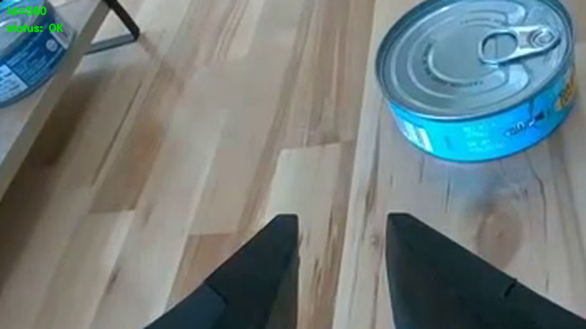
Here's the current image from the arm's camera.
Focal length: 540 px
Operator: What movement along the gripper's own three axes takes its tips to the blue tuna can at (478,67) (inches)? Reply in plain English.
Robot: 2.6 inches to the right, 0.3 inches up and 5.1 inches forward, relative to the hand.
